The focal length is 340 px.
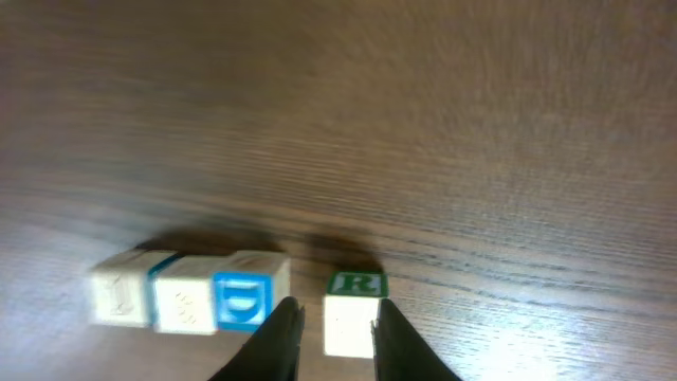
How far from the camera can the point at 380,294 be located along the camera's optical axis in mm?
159

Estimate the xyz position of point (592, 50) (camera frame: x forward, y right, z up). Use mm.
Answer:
(155, 117, 64)

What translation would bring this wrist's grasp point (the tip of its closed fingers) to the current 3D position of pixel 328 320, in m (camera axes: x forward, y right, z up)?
(0.064, -0.003, -0.026)

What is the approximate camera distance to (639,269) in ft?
0.551

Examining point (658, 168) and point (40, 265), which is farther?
point (40, 265)

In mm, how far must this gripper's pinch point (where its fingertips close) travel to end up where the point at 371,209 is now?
89

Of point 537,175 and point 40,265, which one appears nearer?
point 537,175

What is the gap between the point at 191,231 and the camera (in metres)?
0.193

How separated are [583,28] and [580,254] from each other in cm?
10.7

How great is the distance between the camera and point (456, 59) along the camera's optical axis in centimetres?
16.2

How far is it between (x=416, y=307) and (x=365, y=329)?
40 millimetres

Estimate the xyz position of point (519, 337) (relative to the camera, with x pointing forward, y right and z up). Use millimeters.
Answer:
(181, 98, -78)

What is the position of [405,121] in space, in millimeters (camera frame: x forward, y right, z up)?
(169, 35, 34)

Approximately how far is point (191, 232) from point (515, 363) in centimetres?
19.1

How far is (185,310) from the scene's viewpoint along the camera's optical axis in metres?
0.167

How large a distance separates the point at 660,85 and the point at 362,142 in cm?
13.7

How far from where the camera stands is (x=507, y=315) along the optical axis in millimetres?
180

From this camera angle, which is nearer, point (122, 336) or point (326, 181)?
point (326, 181)

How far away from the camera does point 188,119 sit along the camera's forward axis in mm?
182

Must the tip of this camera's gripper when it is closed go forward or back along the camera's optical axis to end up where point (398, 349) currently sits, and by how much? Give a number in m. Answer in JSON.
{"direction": "back", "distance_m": 0.029}

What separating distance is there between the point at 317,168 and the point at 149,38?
0.364 ft

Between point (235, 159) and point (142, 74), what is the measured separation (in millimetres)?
67

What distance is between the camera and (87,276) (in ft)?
0.676

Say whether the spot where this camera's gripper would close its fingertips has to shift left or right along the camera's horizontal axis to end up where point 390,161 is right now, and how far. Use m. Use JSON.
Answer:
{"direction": "right", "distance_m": 0.028}

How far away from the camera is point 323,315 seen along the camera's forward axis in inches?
7.56
